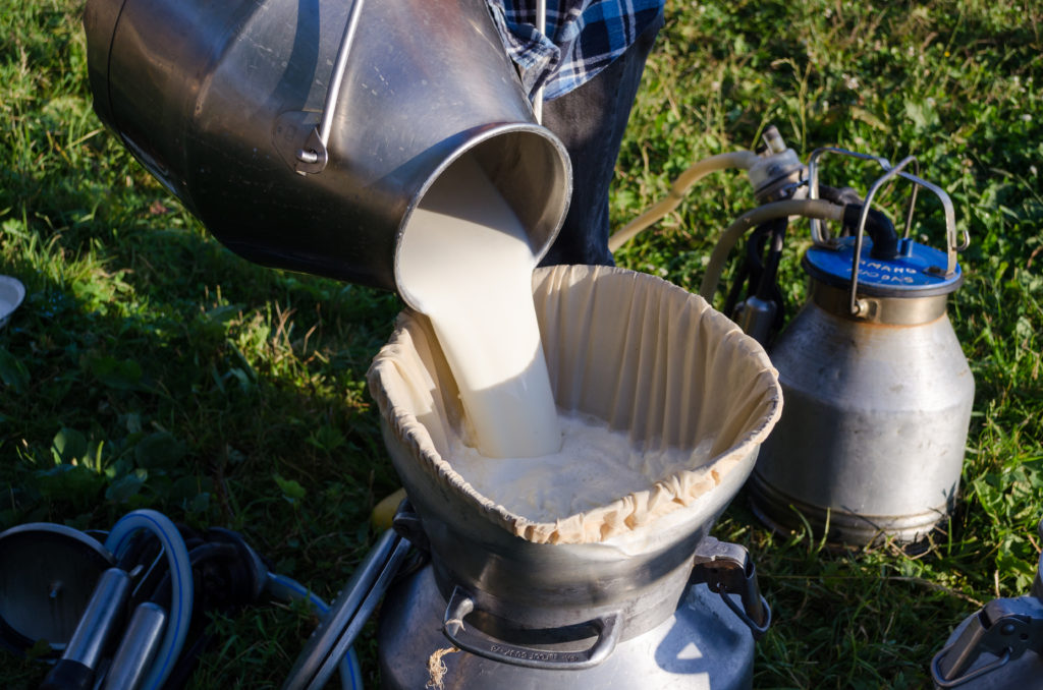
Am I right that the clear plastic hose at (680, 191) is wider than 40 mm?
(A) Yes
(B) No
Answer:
B
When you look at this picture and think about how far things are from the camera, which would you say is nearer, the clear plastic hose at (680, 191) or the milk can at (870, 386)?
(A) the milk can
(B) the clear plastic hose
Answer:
A
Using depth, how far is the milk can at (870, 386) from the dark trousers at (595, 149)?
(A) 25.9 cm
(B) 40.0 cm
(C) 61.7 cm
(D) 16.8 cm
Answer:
B
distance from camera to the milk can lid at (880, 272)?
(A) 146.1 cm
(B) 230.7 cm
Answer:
A
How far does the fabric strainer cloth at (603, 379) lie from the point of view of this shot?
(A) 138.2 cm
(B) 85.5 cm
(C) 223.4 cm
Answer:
A
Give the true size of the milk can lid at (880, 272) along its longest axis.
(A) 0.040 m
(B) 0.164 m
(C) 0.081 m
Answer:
B
